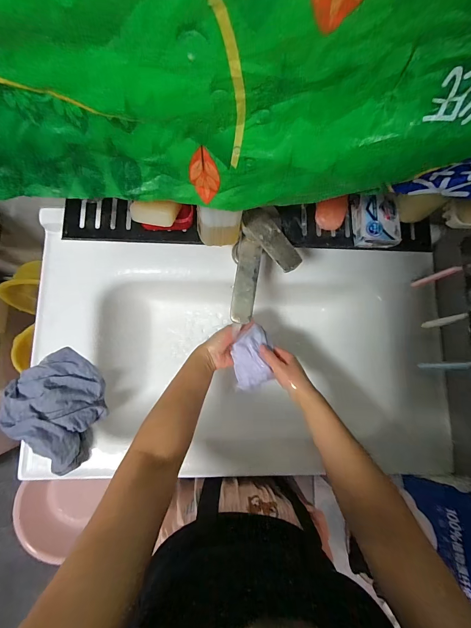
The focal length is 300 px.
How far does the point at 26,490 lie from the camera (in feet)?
3.447

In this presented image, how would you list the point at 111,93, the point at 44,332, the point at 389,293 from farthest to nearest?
1. the point at 389,293
2. the point at 44,332
3. the point at 111,93

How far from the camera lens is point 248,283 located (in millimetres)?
486

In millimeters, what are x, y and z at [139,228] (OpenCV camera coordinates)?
(-154, -136, 476)

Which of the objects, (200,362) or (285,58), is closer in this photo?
(285,58)

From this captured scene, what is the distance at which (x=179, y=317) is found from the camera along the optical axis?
0.724m

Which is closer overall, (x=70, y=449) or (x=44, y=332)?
(x=70, y=449)

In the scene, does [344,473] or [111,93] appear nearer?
[111,93]

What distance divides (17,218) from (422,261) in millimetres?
992

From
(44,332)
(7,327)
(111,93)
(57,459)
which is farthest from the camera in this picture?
(7,327)

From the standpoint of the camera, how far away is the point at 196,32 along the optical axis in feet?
0.455

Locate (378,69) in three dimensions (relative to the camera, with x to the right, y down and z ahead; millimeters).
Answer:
(76, -130, 163)

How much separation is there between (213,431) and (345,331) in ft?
1.252

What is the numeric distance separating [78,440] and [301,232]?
516 mm

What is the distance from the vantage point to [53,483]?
1.143 m

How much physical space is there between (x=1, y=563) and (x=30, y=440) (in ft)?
2.952

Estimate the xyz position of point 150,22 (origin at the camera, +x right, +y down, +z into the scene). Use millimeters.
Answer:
(-39, -132, 136)

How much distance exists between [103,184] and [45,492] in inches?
51.88

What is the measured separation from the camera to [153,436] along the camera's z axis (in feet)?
1.274

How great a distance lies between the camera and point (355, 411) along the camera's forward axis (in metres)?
0.688

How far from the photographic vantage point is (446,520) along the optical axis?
491mm

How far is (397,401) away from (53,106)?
28.84 inches

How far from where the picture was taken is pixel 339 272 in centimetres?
70.8
